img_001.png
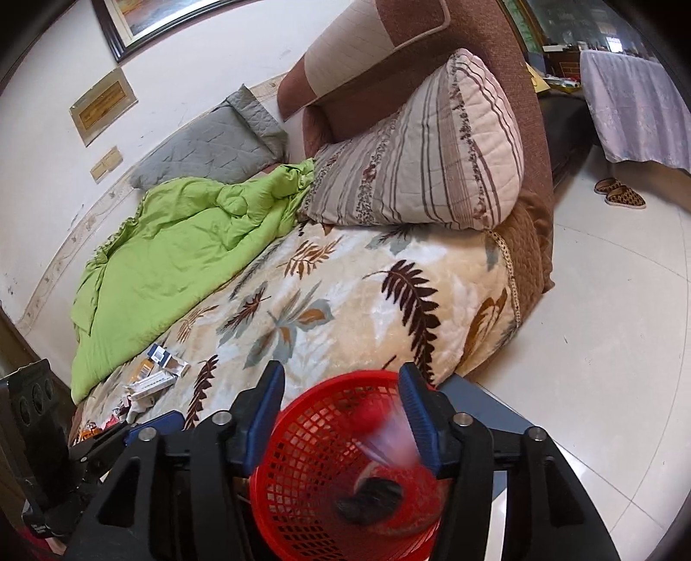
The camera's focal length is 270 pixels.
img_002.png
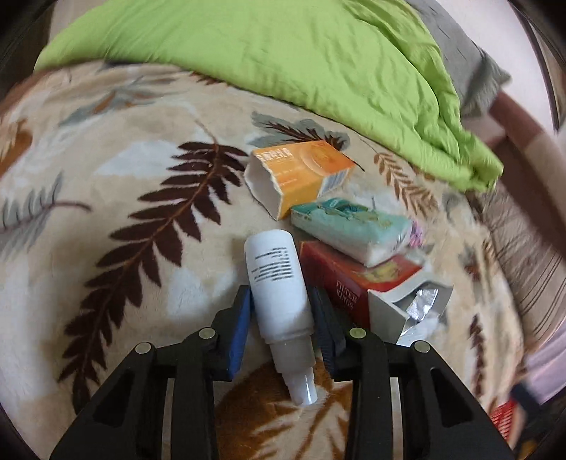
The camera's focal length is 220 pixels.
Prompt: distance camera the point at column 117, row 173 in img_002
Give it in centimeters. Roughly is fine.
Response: 11 centimetres.

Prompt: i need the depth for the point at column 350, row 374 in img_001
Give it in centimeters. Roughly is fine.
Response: 26 centimetres.

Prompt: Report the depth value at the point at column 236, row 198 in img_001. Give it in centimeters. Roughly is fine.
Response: 78 centimetres.

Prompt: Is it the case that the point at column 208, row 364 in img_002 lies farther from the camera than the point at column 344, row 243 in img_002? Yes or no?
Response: No.

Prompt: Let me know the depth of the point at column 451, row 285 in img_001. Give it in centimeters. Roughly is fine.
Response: 32 centimetres.

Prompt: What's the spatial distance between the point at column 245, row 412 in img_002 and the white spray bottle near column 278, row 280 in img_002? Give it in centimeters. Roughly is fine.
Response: 7 centimetres.

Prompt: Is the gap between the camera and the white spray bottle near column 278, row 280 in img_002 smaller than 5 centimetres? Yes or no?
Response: No.

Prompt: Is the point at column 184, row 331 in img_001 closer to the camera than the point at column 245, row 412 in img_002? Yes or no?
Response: No.

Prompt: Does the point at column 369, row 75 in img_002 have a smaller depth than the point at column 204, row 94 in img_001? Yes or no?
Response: Yes.

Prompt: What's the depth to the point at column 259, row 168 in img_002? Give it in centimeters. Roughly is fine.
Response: 16 centimetres.

